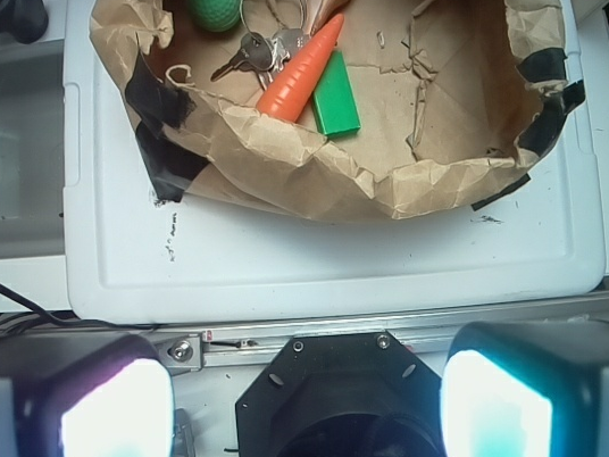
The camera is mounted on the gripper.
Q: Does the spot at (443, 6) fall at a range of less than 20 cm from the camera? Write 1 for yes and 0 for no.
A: 0
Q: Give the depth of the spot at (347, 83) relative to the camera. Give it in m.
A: It's roughly 0.273 m from the lens.
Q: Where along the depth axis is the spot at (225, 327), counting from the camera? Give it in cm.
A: I'd say 28.5 cm.
